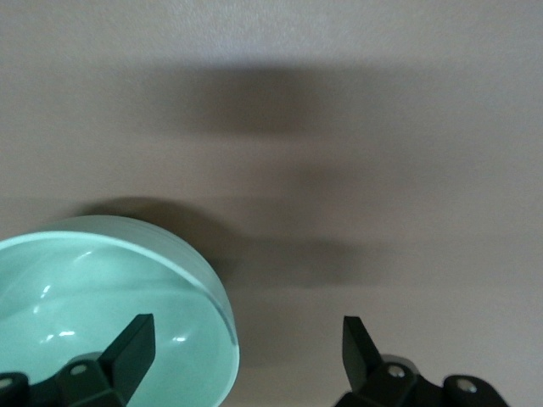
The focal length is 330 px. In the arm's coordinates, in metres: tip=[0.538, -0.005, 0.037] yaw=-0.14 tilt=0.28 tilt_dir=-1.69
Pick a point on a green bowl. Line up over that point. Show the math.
Green bowl: pixel (80, 275)
Where the gripper would land: (254, 276)
Gap right in the image ≈ -0.101 m
Gap up in the image ≈ 0.008 m
Image right, in the arm's axes = (cos(yaw), sin(yaw)) = (cos(-0.14), sin(-0.14)) = (0.990, -0.140)
Image up, in the arm's axes = (-sin(yaw), cos(yaw)) = (0.140, 0.990)
Move = gap right · image right + gap up · image up = -0.101 · (0.990, -0.140) + 0.008 · (0.140, 0.990) = (-0.099, 0.022) m
New position = tip + move = (0.538, -0.005) + (-0.099, 0.022) = (0.439, 0.017) m
Distance to move = √((-0.099)² + 0.022²) = 0.101 m
Lined up before the move (within 0.02 m)? 0.101 ≥ 0.02, so no
